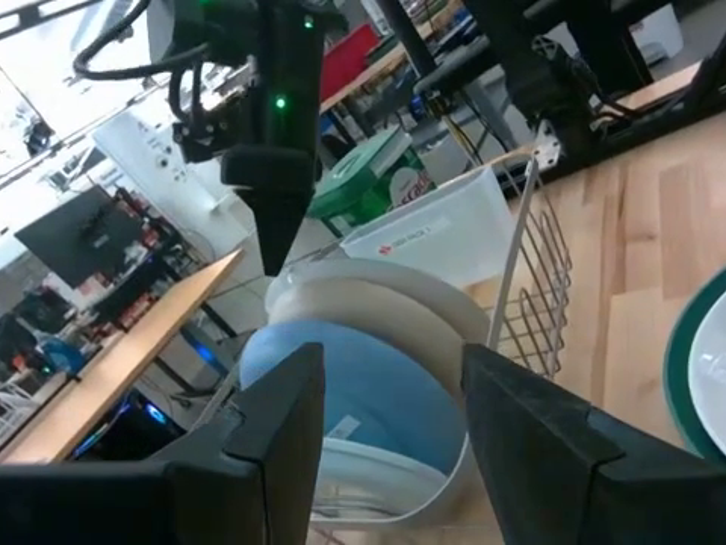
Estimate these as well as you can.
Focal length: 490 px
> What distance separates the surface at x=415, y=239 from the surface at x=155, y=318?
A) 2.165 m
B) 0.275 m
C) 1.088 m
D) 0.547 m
A) 2.165 m
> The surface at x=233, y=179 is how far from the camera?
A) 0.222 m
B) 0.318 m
B) 0.318 m
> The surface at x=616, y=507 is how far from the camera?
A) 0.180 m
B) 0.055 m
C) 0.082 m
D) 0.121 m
B) 0.055 m
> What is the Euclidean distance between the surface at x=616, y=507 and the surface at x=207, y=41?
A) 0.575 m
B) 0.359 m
B) 0.359 m
